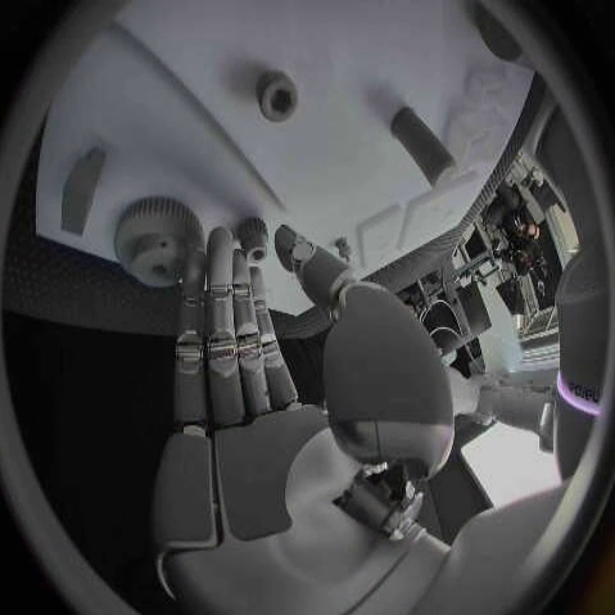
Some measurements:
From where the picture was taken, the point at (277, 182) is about 8.7 centimeters away.
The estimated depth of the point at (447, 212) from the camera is 20.0 centimeters.
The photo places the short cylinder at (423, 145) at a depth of 5.5 centimeters.
